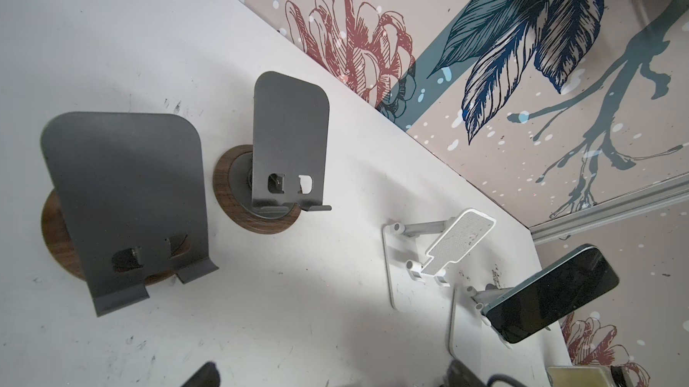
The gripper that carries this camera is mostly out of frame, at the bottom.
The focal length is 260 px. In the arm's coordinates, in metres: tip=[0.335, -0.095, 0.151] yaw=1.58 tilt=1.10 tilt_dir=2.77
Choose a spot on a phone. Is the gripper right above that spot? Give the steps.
Phone: pixel (582, 277)
Going straight down, the gripper lands at: (221, 374)
Offset right in the picture ≈ 0.358 m
Offset up in the picture ≈ 0.098 m
Picture right, in the arm's axes = (cos(yaw), sin(yaw)) = (cos(1.58), sin(1.58)) = (-0.009, 1.000)
Picture up, in the arm's axes = (-sin(yaw), cos(yaw)) = (-1.000, -0.009)
Move = offset right × picture right + offset up × picture up = 0.358 × (-0.009, 1.000) + 0.098 × (-1.000, -0.009) = (-0.101, 0.357) m
Goal = tip + move = (0.335, -0.095) + (-0.101, 0.357) = (0.234, 0.262) m
Distance to move = √((-0.101)² + 0.357²) = 0.371 m
Lined up (within 0.02 m)? 0.371 ≥ 0.02, so no
